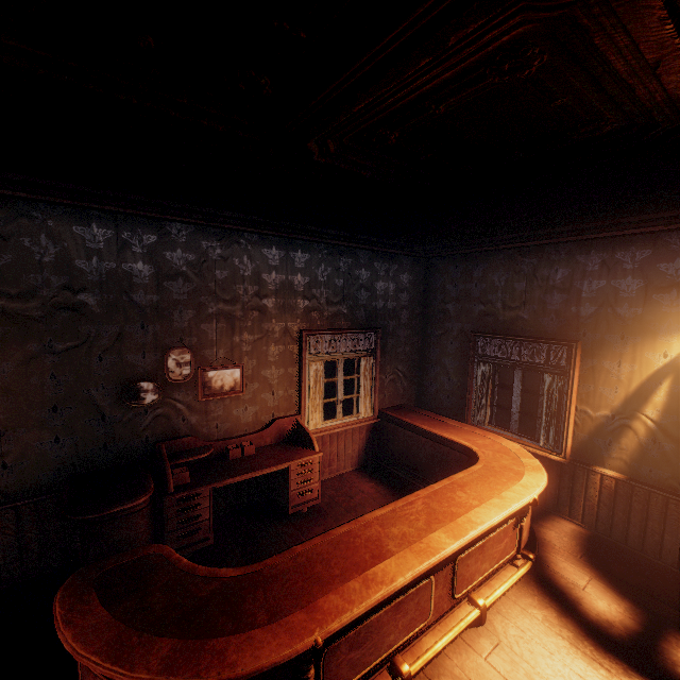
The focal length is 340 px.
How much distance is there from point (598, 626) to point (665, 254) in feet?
12.6

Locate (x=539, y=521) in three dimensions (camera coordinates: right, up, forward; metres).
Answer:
(2.71, -2.46, 4.62)

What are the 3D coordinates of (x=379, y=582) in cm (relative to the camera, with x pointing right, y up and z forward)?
(27, -166, 233)

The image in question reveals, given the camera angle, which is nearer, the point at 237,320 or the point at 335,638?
the point at 335,638

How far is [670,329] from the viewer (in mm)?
3766

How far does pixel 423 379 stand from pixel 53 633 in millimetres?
5788

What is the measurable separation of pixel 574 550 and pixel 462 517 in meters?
2.18

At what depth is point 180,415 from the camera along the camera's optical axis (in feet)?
13.7

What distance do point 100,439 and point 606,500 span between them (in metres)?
6.08

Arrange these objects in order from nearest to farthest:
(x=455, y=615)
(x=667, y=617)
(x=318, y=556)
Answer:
(x=318, y=556), (x=455, y=615), (x=667, y=617)

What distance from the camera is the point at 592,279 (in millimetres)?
4332

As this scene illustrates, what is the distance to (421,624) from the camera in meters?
2.68

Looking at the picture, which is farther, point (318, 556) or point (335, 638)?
point (318, 556)

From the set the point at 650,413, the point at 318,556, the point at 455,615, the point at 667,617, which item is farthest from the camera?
the point at 650,413

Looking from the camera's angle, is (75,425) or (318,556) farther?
(75,425)

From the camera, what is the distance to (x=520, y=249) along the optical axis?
504 centimetres

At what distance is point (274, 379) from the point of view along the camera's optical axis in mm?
4883

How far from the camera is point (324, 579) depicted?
7.72 ft

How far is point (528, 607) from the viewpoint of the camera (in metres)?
3.29

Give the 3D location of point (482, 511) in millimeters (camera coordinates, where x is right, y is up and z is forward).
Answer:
(1329, -1596, 3162)

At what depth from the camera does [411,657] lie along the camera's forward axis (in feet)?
8.72

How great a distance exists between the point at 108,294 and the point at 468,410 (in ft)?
17.6

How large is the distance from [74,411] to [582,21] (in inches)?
187
